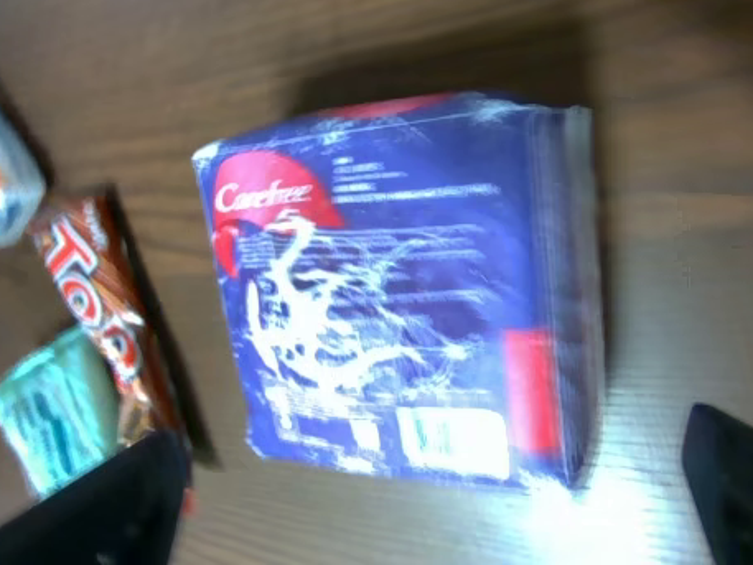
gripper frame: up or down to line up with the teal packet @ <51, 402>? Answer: For pointing at the teal packet @ <51, 402>, the required vertical shift in the end effector's frame is down.
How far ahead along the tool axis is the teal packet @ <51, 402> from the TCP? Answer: The forward distance from the fingertips along the gripper's pointing direction to the teal packet @ <51, 402> is 16.2 cm.
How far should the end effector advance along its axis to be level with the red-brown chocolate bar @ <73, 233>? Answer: Ignoring sideways offset, the red-brown chocolate bar @ <73, 233> is ahead of the fingertips along the gripper's axis by 18.4 cm.
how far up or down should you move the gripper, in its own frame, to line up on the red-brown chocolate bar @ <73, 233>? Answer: The up/down move of the end effector in its own frame that lines it up with the red-brown chocolate bar @ <73, 233> is 2.7 cm down.
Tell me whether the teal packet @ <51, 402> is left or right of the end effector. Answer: The teal packet @ <51, 402> lies to the gripper's left.
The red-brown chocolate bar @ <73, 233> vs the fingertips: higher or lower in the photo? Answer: In the photo, the red-brown chocolate bar @ <73, 233> appears higher than the fingertips.
